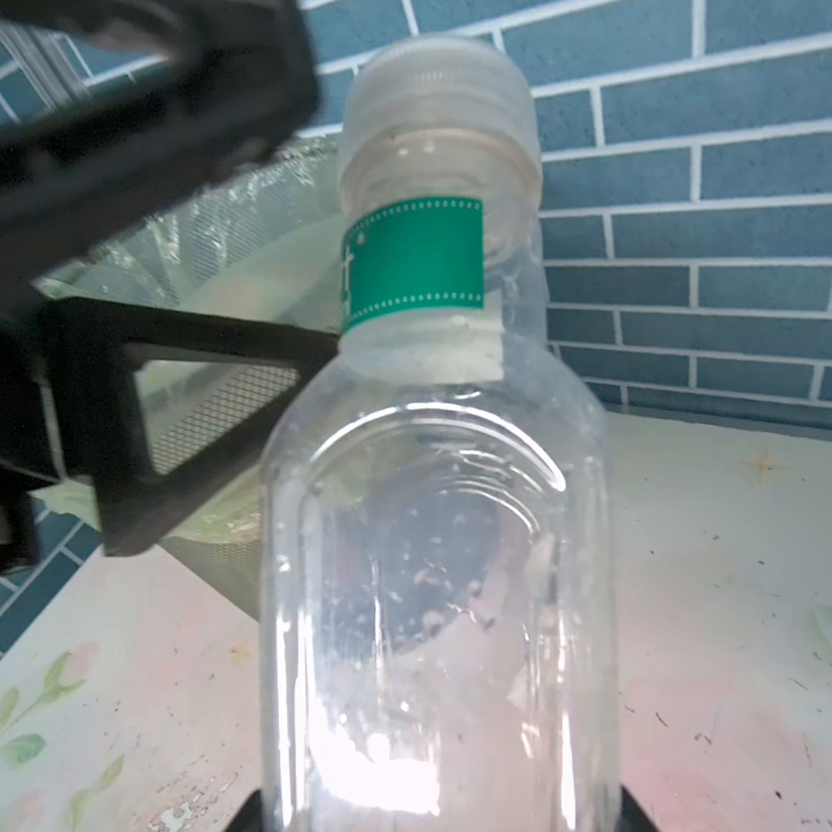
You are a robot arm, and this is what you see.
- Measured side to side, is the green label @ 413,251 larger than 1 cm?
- yes
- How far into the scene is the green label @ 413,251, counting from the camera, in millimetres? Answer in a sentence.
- In camera coordinates, the green label @ 413,251 has a depth of 93 mm.
